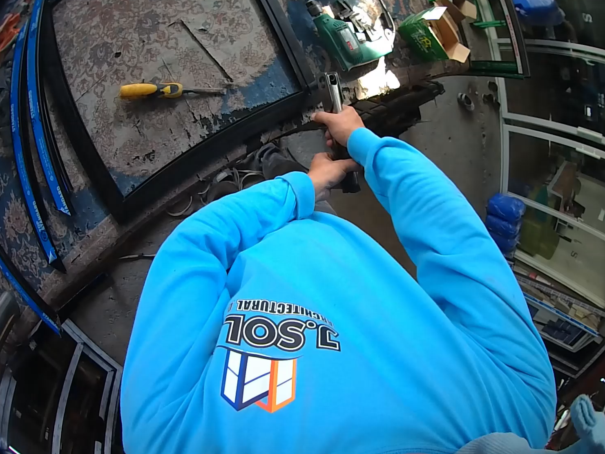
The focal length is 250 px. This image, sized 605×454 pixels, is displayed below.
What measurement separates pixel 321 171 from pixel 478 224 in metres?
0.260

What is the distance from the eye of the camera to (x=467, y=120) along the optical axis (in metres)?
1.830

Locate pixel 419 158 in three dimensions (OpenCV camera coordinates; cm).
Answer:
(17.5, -10.4, 34.2)

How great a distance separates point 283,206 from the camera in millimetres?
366

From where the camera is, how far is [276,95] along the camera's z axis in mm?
464

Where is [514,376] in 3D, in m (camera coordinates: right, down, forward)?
(0.177, 0.128, 0.127)

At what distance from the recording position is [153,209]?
17.26 inches

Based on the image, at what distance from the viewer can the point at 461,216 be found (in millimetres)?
270

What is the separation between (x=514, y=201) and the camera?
2087 mm

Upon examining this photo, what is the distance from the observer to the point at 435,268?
0.280m

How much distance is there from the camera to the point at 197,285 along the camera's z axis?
0.235m

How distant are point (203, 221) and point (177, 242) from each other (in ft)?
0.159

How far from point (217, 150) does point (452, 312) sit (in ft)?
1.536

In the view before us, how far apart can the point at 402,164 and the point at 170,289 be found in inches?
13.31

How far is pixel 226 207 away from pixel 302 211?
0.418 ft

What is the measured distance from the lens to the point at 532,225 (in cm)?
213.2

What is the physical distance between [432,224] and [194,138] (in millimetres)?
433

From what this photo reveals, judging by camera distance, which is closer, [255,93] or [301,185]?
[301,185]

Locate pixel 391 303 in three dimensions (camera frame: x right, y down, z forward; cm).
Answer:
(8.3, 7.2, 21.8)
